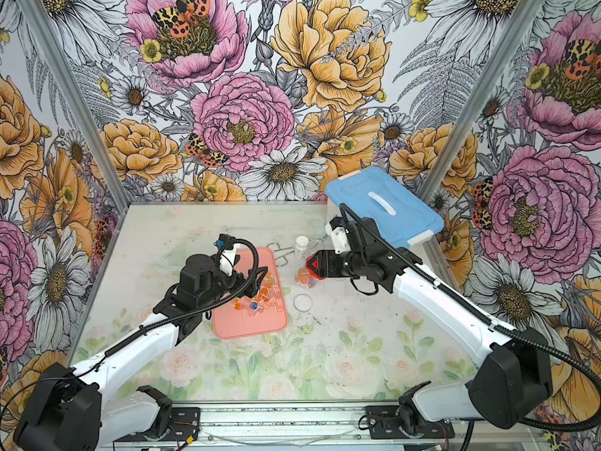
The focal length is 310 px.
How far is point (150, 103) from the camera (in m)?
0.97
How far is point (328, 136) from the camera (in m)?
1.06
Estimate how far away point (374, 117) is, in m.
1.01
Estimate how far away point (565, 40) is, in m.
0.69
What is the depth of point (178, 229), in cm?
116.0
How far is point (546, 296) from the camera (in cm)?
73.8
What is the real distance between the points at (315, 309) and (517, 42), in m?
0.89
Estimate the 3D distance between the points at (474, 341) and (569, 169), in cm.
52.2
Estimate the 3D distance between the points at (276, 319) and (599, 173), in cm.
79.4
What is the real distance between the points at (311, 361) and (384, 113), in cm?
78.8
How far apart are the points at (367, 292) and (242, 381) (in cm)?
41.2
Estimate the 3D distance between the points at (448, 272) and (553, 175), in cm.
46.5
